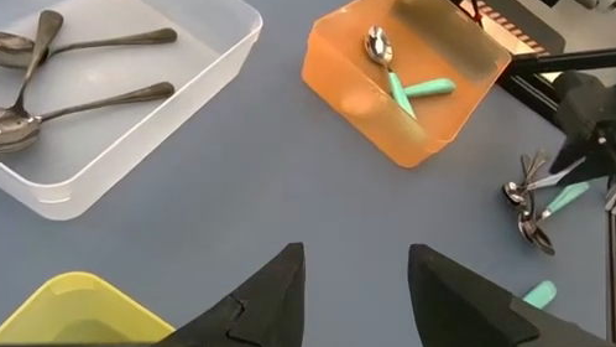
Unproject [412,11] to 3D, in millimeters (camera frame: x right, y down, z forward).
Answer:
(154, -236, 590)

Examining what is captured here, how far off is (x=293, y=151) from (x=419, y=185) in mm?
147

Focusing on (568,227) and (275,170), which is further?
(568,227)

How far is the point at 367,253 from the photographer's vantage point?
0.368m

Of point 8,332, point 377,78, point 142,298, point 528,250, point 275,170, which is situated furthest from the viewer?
point 377,78

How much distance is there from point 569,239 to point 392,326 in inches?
11.65

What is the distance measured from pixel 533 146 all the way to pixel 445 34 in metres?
0.205

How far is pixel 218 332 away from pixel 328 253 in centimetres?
30.0

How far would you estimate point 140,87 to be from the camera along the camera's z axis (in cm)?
37.8

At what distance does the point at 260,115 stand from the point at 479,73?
354mm

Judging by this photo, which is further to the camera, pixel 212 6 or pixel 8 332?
pixel 212 6

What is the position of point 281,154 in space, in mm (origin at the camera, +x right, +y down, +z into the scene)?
(-25, -18, 395)

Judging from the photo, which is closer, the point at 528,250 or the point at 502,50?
the point at 528,250

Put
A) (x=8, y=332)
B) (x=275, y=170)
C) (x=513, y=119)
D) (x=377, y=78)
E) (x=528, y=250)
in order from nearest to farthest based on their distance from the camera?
(x=8, y=332)
(x=275, y=170)
(x=528, y=250)
(x=377, y=78)
(x=513, y=119)

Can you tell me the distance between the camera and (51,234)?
28.5 cm

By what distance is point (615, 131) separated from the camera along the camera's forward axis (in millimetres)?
390

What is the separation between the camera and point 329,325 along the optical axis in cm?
31.9

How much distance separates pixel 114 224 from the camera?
0.997 feet

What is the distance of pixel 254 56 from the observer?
455 millimetres

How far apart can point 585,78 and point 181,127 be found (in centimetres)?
45.8

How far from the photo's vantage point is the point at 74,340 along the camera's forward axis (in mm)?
254

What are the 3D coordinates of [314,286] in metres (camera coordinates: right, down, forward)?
(0.006, 0.095, 0.333)

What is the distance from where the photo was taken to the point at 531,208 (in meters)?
0.474
